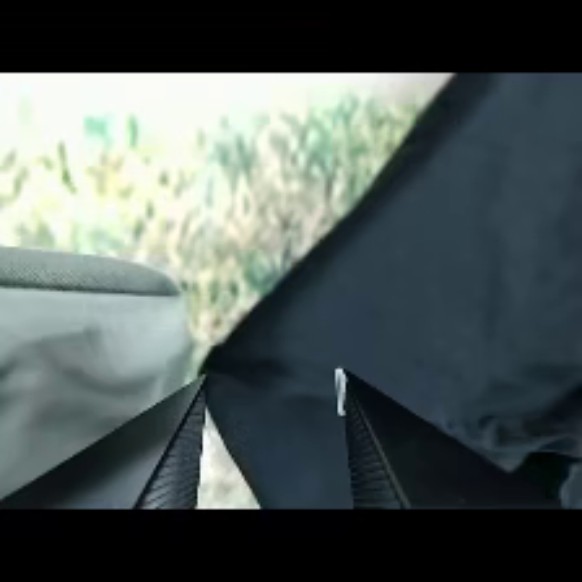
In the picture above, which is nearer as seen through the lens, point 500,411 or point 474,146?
point 474,146

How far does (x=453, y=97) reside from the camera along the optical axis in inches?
7.95

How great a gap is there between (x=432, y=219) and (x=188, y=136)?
0.10 metres

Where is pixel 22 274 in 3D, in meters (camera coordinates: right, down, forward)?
(-0.062, -0.007, 0.156)

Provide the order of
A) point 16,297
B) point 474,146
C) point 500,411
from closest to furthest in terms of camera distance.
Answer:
point 16,297
point 474,146
point 500,411

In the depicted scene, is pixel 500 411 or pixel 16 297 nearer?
pixel 16 297

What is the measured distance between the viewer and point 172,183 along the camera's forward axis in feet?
0.54

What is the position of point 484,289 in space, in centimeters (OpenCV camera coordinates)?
(8.7, -0.5, 25.6)

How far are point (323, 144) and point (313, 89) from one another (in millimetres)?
17

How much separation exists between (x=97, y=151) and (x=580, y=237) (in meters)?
0.21

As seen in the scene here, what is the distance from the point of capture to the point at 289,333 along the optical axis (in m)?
0.21

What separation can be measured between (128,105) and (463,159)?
0.396 ft

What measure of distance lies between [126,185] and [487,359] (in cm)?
18.6

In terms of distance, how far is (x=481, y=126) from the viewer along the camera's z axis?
0.21m

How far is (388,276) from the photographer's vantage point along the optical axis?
0.22 m

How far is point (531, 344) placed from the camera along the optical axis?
288 mm

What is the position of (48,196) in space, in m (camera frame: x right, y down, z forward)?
(-0.054, -0.025, 0.151)

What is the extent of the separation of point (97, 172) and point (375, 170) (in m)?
0.09

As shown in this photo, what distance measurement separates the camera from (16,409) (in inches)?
6.72

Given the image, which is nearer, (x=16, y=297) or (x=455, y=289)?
(x=16, y=297)

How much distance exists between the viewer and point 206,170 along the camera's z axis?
0.17 meters

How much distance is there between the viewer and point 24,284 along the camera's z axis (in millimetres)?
158

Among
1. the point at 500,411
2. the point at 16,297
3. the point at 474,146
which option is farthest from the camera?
the point at 500,411
